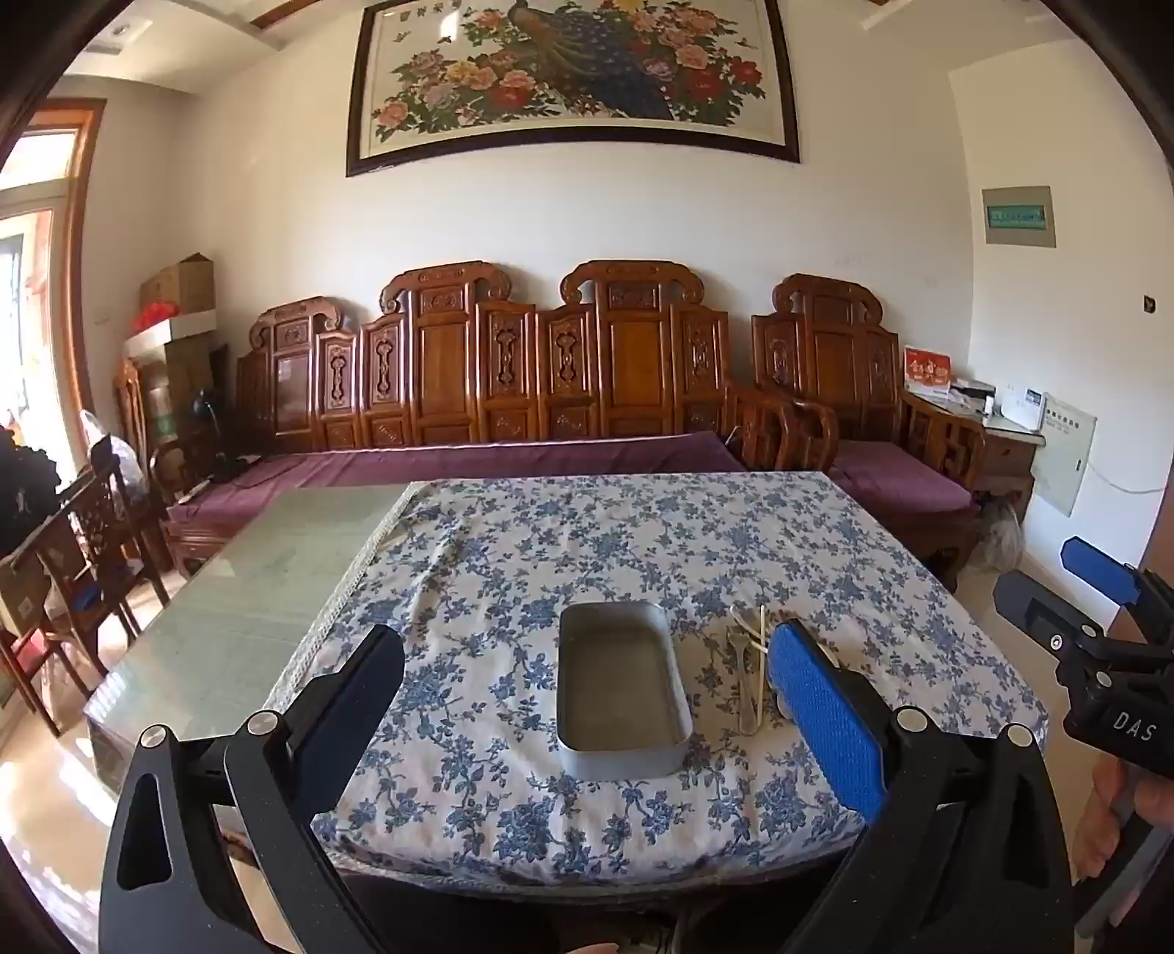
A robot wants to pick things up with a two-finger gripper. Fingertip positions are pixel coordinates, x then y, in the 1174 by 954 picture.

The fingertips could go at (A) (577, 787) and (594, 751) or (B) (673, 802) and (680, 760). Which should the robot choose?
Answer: A

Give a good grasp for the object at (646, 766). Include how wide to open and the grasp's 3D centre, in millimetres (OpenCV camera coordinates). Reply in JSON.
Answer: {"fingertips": [[592, 793], [607, 748]], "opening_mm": 51, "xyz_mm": [12, 239, 348]}

